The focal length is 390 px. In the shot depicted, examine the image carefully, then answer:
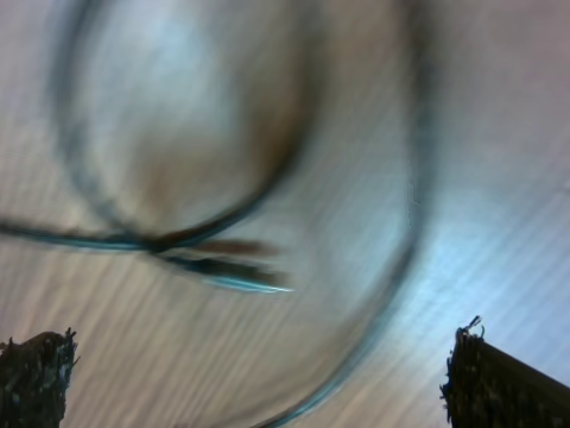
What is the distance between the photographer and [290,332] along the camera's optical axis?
0.591 ft

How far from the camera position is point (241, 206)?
157mm

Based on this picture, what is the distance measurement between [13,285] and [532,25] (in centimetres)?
23.2

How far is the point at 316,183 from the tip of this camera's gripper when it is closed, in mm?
78

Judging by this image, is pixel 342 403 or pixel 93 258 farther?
pixel 342 403

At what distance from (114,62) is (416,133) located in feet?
0.38

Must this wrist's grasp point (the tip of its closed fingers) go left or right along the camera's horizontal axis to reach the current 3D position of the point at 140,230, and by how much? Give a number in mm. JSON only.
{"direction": "left", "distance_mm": 55}

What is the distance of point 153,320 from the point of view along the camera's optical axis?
175 mm

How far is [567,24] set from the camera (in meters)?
0.14

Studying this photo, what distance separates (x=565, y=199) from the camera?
6.35 inches

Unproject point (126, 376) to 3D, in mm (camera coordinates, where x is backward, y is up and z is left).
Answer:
(-186, -80, 79)

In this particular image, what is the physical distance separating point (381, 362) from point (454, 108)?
0.392 feet

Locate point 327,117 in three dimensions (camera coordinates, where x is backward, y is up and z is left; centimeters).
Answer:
(-14.6, 3.6, -1.6)

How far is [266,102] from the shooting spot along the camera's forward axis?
0.468 feet

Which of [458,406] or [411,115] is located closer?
[458,406]

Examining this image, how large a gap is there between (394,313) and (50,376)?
140mm

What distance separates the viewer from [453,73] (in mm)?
142

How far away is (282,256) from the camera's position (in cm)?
16.6

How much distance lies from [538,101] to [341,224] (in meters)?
0.09

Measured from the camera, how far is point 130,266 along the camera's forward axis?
0.17 m

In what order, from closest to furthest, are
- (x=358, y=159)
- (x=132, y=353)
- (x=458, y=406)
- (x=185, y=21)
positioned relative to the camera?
1. (x=458, y=406)
2. (x=185, y=21)
3. (x=358, y=159)
4. (x=132, y=353)

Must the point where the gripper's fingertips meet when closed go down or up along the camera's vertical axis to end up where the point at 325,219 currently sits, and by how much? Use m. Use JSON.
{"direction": "up", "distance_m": 0.032}

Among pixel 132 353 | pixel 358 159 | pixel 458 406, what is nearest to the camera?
pixel 458 406

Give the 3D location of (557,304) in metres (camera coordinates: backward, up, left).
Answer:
(-0.180, -0.041, -0.123)

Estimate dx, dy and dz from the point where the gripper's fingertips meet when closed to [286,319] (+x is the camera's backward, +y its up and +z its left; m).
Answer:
(-0.083, -0.014, -0.006)

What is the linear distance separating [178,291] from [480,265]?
5.23 inches
